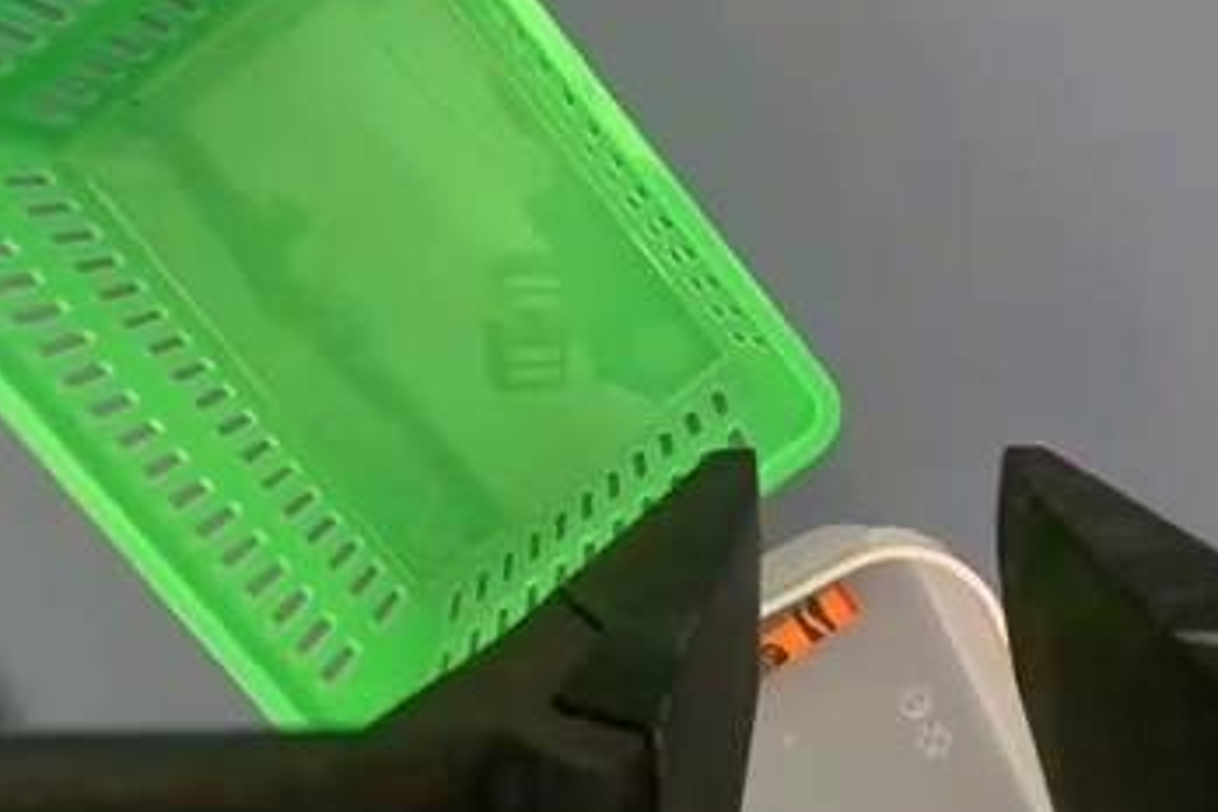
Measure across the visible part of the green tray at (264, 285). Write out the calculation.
Physical size ≈ 11.0 cm
Edges: (42, 463), (575, 53)
Size in the image = √((575 - 42)² + (463 - 53)²) = 672 px
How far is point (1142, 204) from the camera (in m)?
0.255
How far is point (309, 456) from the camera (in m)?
0.245
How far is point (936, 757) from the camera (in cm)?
26.1
